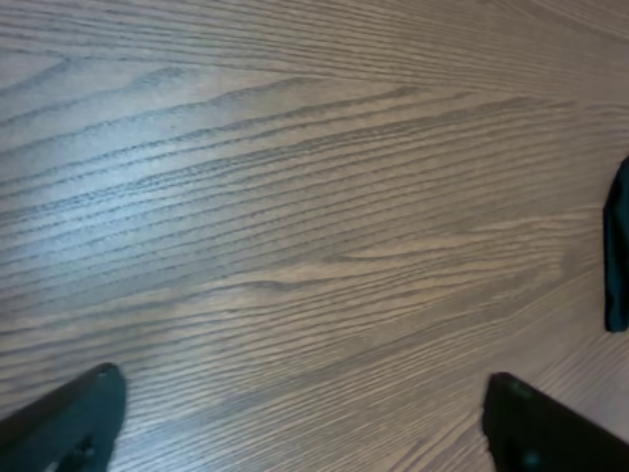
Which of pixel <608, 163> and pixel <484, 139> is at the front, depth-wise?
The closer one is pixel <484, 139>.

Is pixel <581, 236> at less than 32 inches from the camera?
Yes.

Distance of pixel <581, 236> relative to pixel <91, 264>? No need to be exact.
Somewhere around 20 inches.

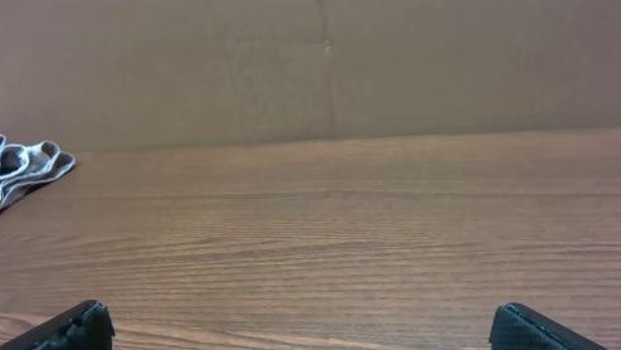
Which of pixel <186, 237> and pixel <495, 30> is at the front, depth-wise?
The closer one is pixel <186, 237>.

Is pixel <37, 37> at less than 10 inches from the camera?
No.

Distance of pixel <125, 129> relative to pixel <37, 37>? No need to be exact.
Somewhere around 8 inches.

